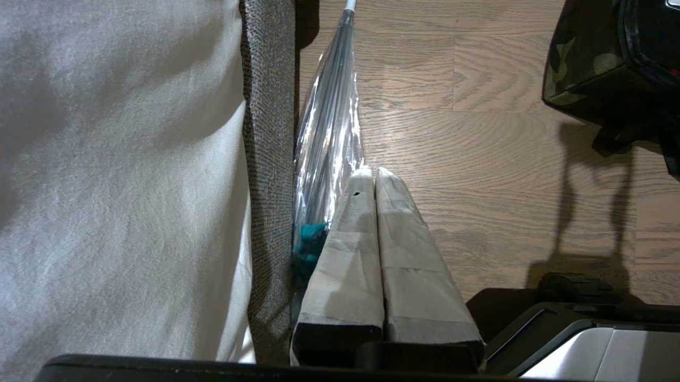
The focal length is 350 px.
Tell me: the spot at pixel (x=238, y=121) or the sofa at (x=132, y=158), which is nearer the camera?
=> sofa at (x=132, y=158)
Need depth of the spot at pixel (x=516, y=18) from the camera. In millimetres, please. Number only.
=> 584
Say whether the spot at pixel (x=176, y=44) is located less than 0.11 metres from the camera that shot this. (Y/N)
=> N
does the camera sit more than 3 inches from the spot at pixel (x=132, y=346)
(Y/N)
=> Y
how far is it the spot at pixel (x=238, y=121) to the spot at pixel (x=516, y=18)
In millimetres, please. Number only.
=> 566
